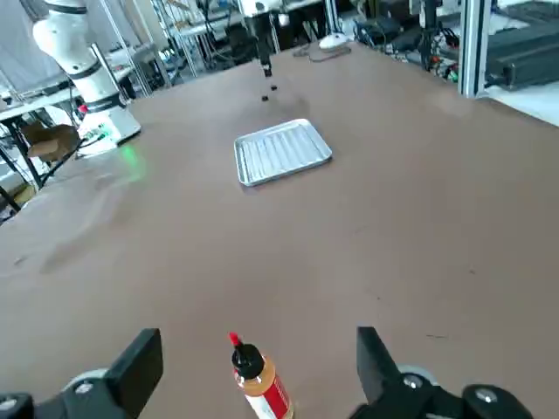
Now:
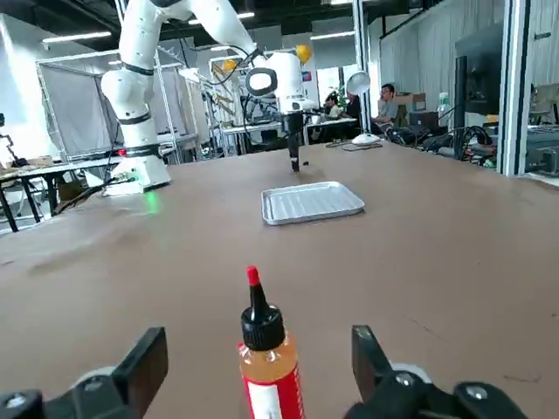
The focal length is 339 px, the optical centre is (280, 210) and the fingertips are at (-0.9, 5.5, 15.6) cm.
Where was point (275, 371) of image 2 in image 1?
[261, 388]
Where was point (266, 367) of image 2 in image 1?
[255, 387]
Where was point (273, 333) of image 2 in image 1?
[255, 367]
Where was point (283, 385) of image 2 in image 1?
[269, 394]
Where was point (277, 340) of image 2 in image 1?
[259, 370]
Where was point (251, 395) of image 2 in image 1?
[249, 402]
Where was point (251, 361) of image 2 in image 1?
[243, 385]
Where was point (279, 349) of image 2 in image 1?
[262, 373]
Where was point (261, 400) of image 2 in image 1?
[256, 404]
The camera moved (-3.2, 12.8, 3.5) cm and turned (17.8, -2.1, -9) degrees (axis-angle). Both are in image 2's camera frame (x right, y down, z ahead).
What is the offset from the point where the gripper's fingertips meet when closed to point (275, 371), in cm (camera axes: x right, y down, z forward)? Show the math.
Match in image 1: (261, 388)
Lens distortion: small
Without the rotation = (261, 388) rotated by (-17.8, 2.1, 9) degrees = (226, 547)
Parallax in y = 547 − 371 = 176 px
Pixels from centre = 547 − 210 = 337 px
Depth = (focal length × move down − pixels from centre × move ahead) ÷ parallax = (339 × 12.8 − 337 × 3.5) ÷ 176 = (4339.2 − 1179.5) ÷ 176 = 3159.7 ÷ 176 = 18.0 cm
Right of the camera = (x − centre x) × depth ÷ focal length = (275 − 280) × 18.0 ÷ 339 = -0.3 cm
Down from the camera = (y − centre y) × depth ÷ focal length = (371 − 210) × 18.0 ÷ 339 = 8.5 cm
Offset = (right, down, depth) − fingertips = (-0.3, 8.5, 18.0) − (-0.9, 5.5, 15.6) = (0.6, 3.0, 2.4) cm
Between the fingers? no
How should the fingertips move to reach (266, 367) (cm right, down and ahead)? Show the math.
Match in image 1: (255, 387)
Lens distortion: small
Without the rotation = (255, 387) rotated by (-17.8, 2.1, 9) degrees = (219, 544)
Parallax in y = 544 − 367 = 177 px
Pixels from centre = 544 − 210 = 334 px
Depth = (focal length × move down − pixels from centre × move ahead) ÷ parallax = (339 × 12.8 − 334 × 3.5) ÷ 177 = (4339.2 − 1169) ÷ 177 = 3170.2 ÷ 177 = 17.9 cm
Right of the camera = (x − centre x) × depth ÷ focal length = (266 − 280) × 17.9 ÷ 339 = -0.7 cm
Down from the camera = (y − centre y) × depth ÷ focal length = (367 − 210) × 17.9 ÷ 339 = 8.3 cm
Offset = (right, down, depth) − fingertips = (-0.7, 8.3, 17.9) − (-0.9, 5.5, 15.6) = (0.2, 2.8, 2.3) cm
Between the fingers? no
